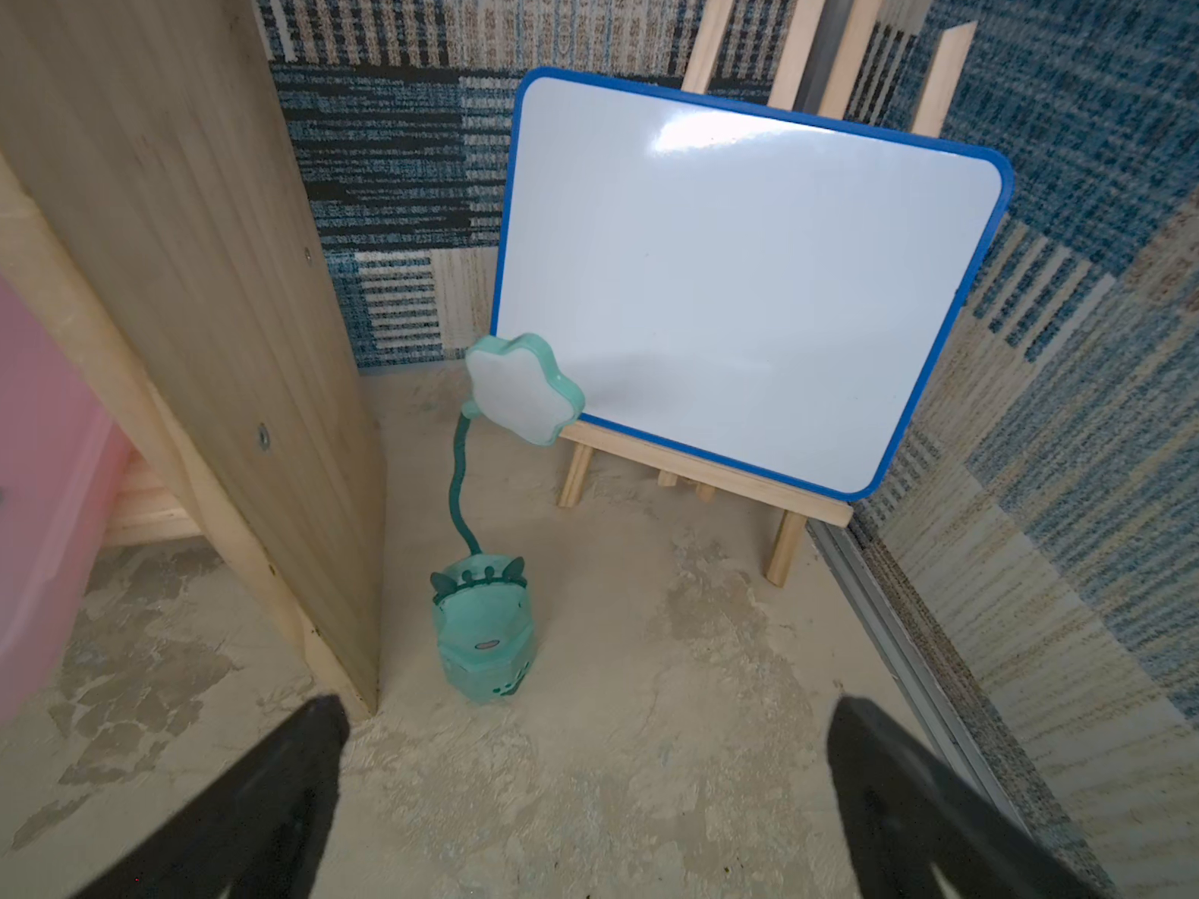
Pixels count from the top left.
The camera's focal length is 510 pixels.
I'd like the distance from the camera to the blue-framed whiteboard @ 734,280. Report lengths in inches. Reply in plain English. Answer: The camera sees the blue-framed whiteboard @ 734,280 at a depth of 13.2 inches.
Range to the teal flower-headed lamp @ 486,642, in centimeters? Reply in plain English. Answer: The estimated depth of the teal flower-headed lamp @ 486,642 from the camera is 29.0 centimeters.
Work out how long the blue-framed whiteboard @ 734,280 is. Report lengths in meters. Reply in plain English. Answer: The true length of the blue-framed whiteboard @ 734,280, not its pixel size, is 0.299 meters.
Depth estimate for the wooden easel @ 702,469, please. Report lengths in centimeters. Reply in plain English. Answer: The camera is separated from the wooden easel @ 702,469 by 38.2 centimeters.
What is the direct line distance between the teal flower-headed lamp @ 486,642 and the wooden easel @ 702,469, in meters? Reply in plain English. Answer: The estimated distance from the wooden easel @ 702,469 to the teal flower-headed lamp @ 486,642 is 0.191 meters.
